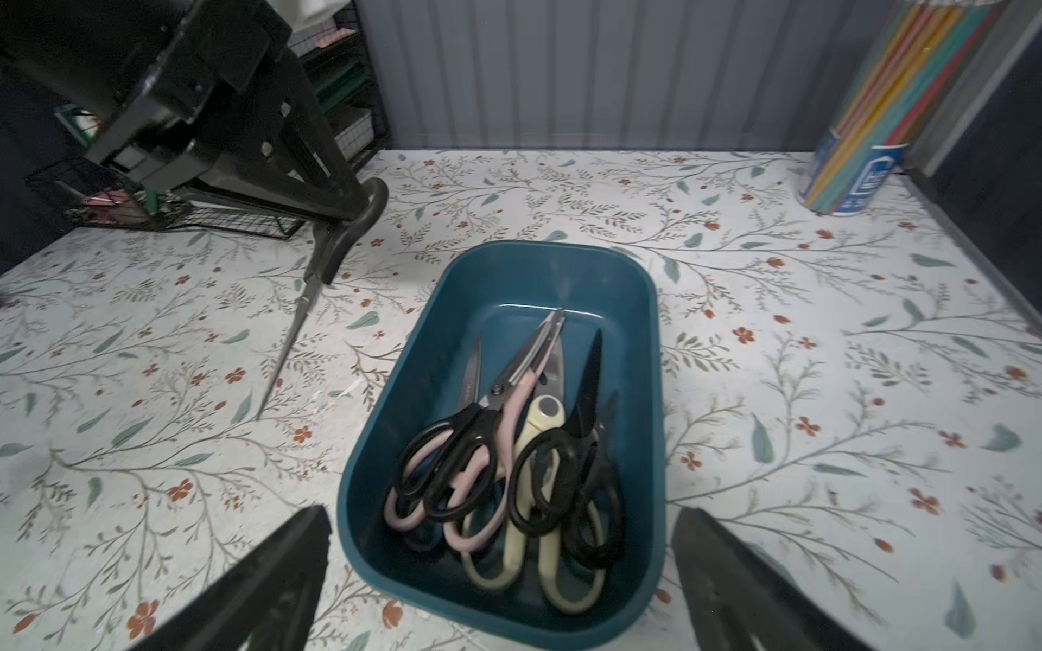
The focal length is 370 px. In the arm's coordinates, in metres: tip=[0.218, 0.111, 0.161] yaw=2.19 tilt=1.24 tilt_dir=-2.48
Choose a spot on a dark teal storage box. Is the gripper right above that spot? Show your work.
Dark teal storage box: pixel (508, 281)
Going straight down, the gripper lands at: (533, 619)
Gap right in the picture ≈ -0.012 m
Gap up in the picture ≈ 0.231 m
Picture right, in the arm's axes = (cos(yaw), sin(yaw)) = (cos(2.19), sin(2.19)) = (-0.580, 0.814)
Picture up, in the arm's axes = (-sin(yaw), cos(yaw)) = (-0.814, -0.580)
Move = gap right * picture right + gap up * picture up = -0.012 * (-0.580, 0.814) + 0.231 * (-0.814, -0.580) = (-0.181, -0.144) m
New position = tip + move = (0.218, 0.111) + (-0.181, -0.144) = (0.037, -0.033) m
Distance to move = sqrt((-0.181)^2 + (-0.144)^2) = 0.231 m
Lined up (within 0.02 m)? 0.231 >= 0.02, so no
